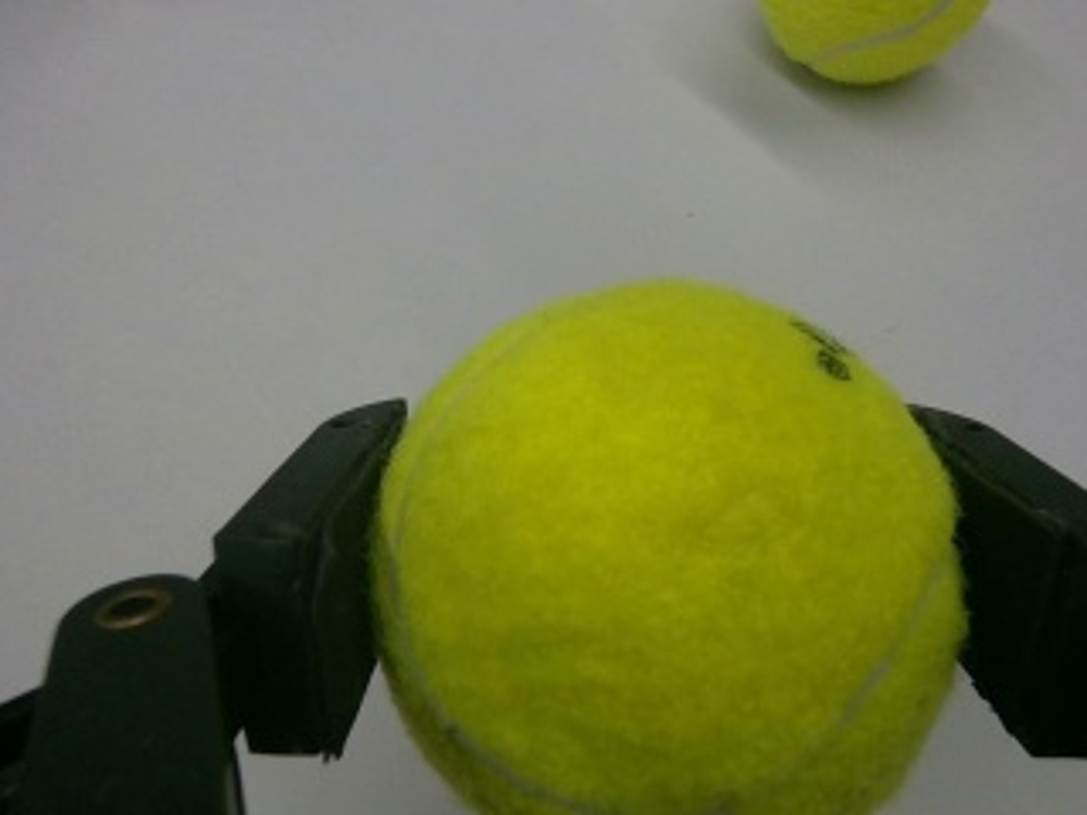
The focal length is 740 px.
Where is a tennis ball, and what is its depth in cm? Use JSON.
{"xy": [670, 582], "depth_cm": 6.4}
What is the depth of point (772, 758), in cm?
6.3
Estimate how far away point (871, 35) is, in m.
0.190
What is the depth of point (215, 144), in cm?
20.9
